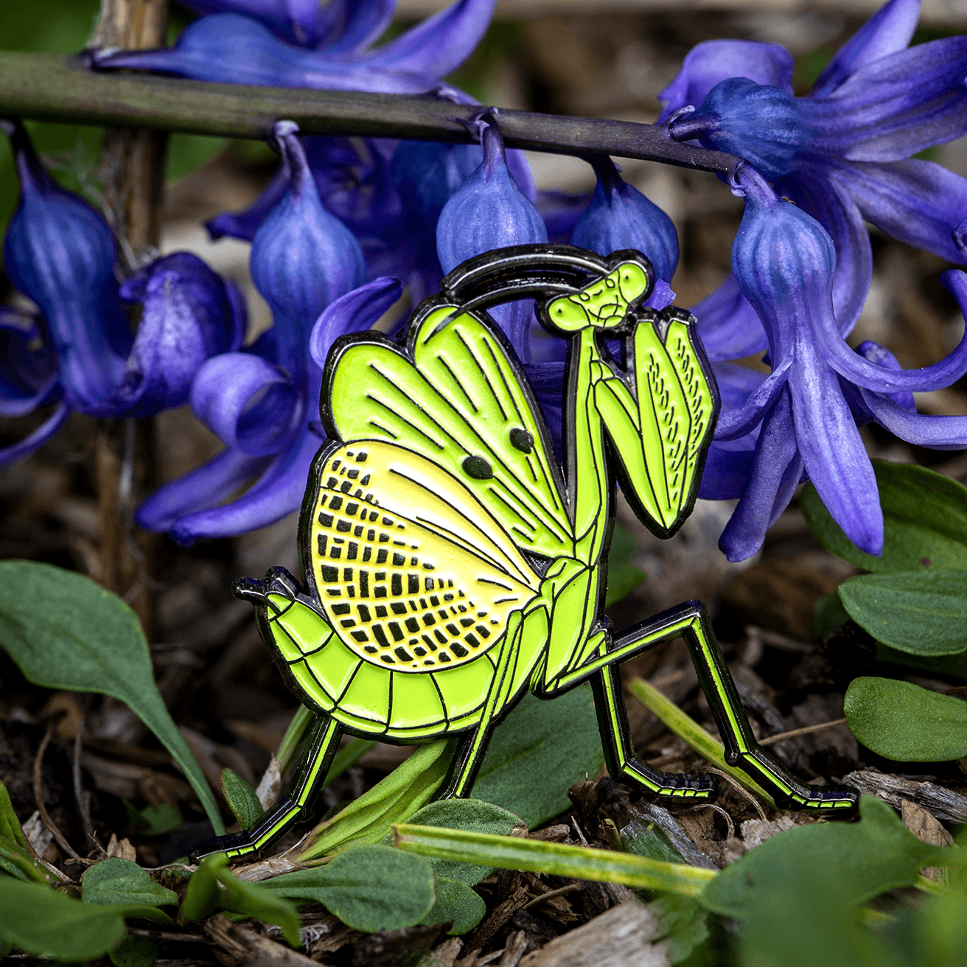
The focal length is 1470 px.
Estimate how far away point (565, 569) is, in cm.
10.7
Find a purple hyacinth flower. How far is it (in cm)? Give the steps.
Pixel: (269, 371)
Edge pixels: (217, 536), (295, 127)
Size in the image = sqrt((295 - 217)^2 + (536 - 127)^2) = 416 px
True size: about 3.4 cm
Depth = focal length * true size / size in the image = 1470 * 3.4 / 416 = 12.0 cm
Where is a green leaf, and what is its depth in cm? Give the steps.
Pixel: (552, 858)
Edge pixels: (393, 834), (715, 875)
Size in the image = sqrt((715 - 393)^2 + (875 - 834)^2) = 325 px
True size: about 2.2 cm
Depth = focal length * true size / size in the image = 1470 * 2.2 / 325 = 10.0 cm
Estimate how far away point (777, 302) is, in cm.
10.8
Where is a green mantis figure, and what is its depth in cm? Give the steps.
Pixel: (493, 530)
Edge pixels: (247, 854), (614, 254)
Size in the image = sqrt((614 - 247)^2 + (854 - 254)^2) = 703 px
True size: about 5.1 cm
Depth = focal length * true size / size in the image = 1470 * 5.1 / 703 = 10.7 cm
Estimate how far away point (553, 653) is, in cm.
10.6
